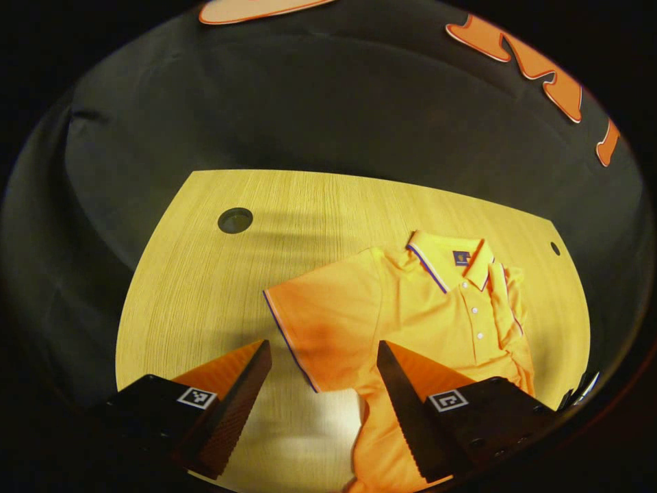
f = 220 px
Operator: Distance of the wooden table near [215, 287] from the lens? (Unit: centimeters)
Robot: 24.6 cm.
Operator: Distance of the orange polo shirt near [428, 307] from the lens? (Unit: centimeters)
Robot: 26.7 cm.
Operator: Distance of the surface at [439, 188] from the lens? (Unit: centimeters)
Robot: 45.2 cm.
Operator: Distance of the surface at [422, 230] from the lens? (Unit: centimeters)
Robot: 36.4 cm.
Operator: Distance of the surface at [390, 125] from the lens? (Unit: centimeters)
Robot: 31.9 cm.
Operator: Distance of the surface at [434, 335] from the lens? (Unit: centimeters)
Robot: 24.1 cm.
